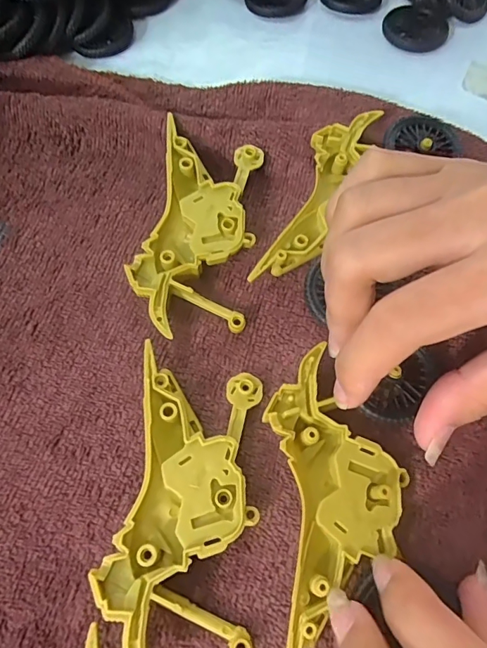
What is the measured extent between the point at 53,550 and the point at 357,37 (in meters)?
0.309

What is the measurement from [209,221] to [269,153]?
51mm

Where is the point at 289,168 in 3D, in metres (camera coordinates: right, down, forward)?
(0.023, -0.077, 0.222)

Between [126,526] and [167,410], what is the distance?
41 millimetres

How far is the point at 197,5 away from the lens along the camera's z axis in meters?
0.284

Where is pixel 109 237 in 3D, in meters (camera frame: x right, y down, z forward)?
(-0.063, -0.041, 0.210)

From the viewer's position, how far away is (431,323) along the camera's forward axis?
12.8 cm

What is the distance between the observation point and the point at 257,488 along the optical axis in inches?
6.55

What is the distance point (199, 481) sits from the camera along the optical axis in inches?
6.27

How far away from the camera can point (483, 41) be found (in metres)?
0.268

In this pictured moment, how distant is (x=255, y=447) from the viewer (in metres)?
0.173

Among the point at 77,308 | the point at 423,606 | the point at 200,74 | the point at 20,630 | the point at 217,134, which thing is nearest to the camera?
the point at 423,606

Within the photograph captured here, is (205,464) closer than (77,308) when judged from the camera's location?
Yes

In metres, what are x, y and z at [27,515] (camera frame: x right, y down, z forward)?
(-0.078, 0.069, 0.162)

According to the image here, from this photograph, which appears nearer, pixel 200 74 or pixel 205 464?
pixel 205 464

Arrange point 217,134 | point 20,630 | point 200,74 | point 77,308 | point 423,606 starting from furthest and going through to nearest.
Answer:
point 200,74 > point 217,134 > point 77,308 > point 20,630 > point 423,606

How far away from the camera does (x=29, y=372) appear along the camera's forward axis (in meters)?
0.182

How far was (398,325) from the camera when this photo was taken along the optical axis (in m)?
0.130

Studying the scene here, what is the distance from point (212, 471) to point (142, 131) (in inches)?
6.58

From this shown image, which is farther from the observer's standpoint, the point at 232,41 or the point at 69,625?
the point at 232,41

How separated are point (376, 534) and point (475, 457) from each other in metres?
0.052

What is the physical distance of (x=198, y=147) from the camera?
0.221 metres

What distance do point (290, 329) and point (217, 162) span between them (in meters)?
0.095
